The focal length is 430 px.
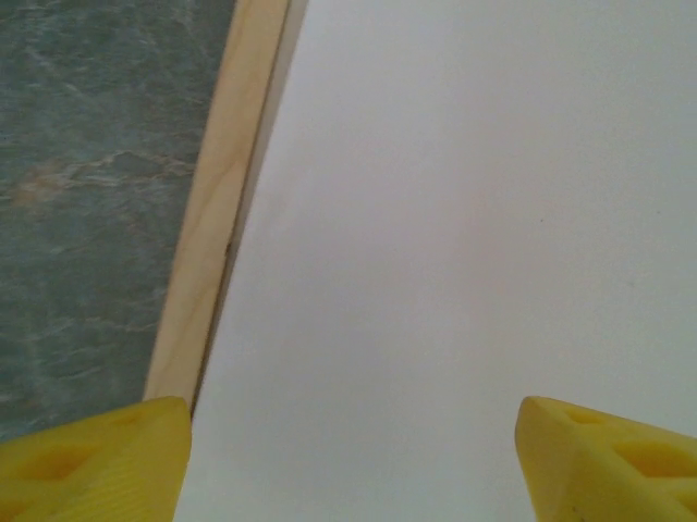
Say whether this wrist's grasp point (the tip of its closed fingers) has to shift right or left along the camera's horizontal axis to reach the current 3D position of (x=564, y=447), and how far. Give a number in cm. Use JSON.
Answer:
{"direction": "right", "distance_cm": 3.7}

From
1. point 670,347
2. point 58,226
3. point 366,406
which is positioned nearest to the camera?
point 58,226

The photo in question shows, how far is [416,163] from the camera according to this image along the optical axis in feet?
0.53

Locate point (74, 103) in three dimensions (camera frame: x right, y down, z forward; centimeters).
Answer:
(-9.2, -5.1, 13.9)

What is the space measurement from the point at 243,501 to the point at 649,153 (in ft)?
0.70

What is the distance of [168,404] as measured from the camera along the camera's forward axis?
8.5cm

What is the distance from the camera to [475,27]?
160mm

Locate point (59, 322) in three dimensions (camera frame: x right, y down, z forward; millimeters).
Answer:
(-99, 22, 143)

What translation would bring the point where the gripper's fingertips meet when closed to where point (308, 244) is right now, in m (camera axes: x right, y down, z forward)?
(-0.016, -0.040, 0.062)

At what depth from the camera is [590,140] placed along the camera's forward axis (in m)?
0.17

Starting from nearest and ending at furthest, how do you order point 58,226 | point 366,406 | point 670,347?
point 58,226 < point 366,406 < point 670,347

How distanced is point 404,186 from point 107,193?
0.341 ft

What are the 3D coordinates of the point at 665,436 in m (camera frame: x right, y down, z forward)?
(0.053, 0.030, 0.071)

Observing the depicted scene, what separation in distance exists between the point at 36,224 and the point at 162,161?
0.05 metres

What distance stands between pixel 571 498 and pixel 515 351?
0.340 ft

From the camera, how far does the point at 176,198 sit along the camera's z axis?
147 millimetres

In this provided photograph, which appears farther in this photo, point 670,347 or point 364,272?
point 670,347

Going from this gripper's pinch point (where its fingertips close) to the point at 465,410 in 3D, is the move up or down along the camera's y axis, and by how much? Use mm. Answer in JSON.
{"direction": "down", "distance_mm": 26}

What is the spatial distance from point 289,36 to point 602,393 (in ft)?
0.62

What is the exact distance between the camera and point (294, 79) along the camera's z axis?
15.0 centimetres

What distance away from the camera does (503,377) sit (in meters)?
0.17

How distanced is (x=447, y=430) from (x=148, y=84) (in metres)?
0.17

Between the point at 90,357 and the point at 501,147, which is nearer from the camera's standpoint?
the point at 90,357

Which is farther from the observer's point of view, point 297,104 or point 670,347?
point 670,347

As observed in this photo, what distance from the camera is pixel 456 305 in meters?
0.17

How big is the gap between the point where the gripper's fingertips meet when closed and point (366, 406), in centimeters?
7.3

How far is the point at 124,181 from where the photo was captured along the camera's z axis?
143mm
